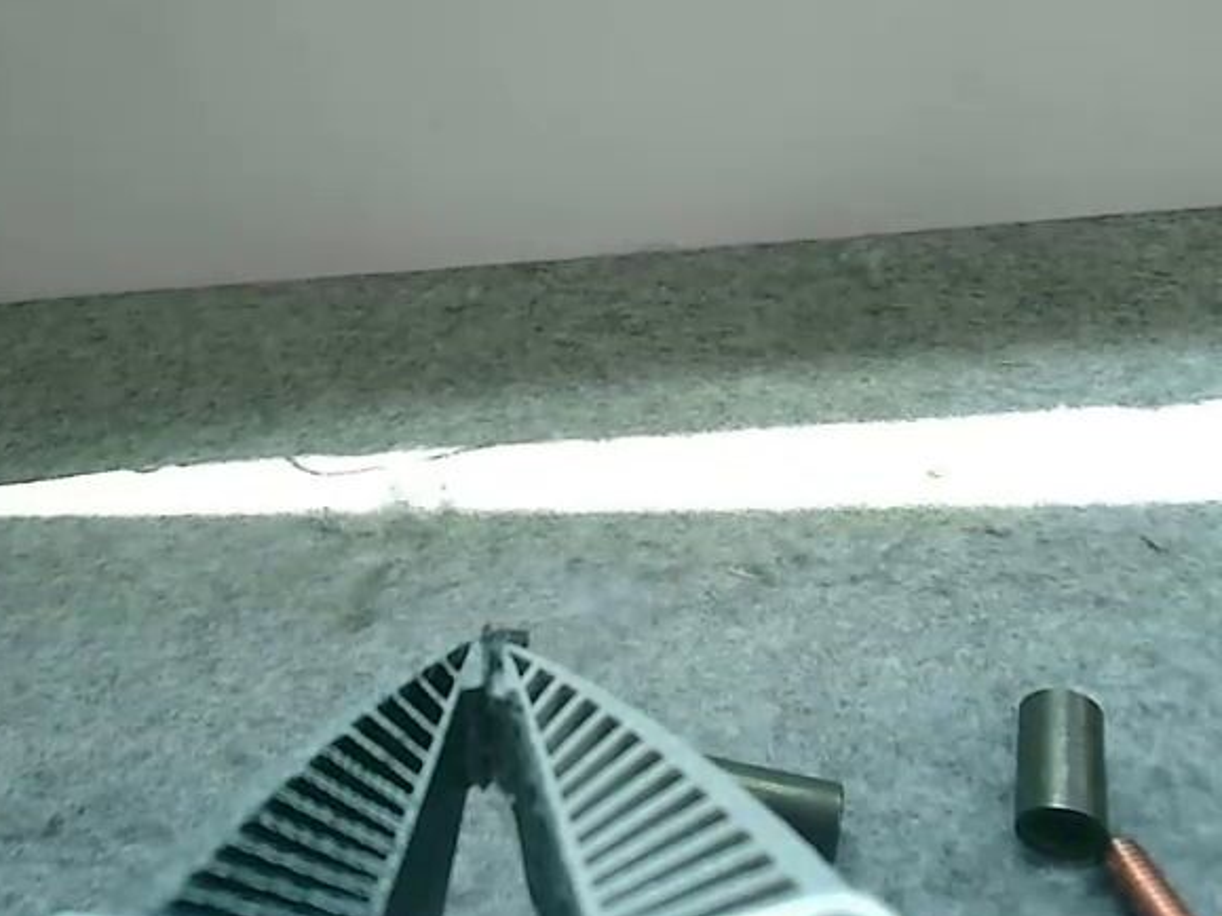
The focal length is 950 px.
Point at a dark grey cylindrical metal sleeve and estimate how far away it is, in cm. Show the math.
Location: (1060, 737)
Edge pixels: (1062, 689), (1062, 860)
Span in pixels = 860 - 689 = 171 px
Actual span: about 3.8 cm
Depth = focal length * actual span / span in pixels = 950 * 3.8 / 171 = 21.1 cm
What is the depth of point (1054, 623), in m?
0.257
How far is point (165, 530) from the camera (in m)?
0.320
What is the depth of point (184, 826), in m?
0.232
